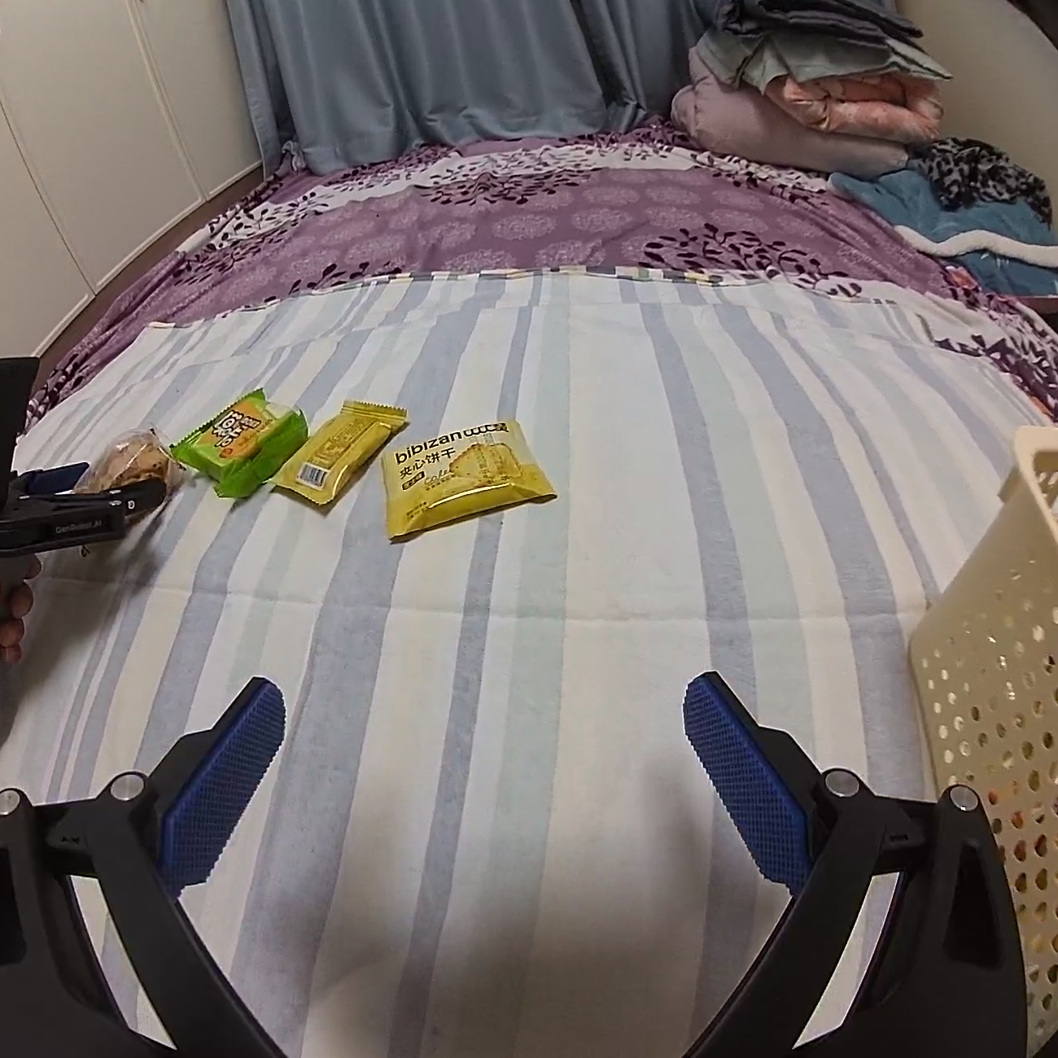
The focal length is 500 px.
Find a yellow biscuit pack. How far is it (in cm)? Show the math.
Position in the image: (456, 475)
Opposite edges: (386, 495), (533, 456)
Span in the image = √((533 − 386)² + (495 − 456)²) = 152 px
Physical span ≈ 7.5 cm
Distance from the camera = focal length × physical span ÷ span in the image = 500 × 7.5 ÷ 152 = 24.7 cm
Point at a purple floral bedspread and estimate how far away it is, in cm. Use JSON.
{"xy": [646, 200], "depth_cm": 66.2}
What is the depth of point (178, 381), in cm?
41.9
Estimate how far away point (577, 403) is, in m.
0.28
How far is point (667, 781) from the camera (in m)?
0.15
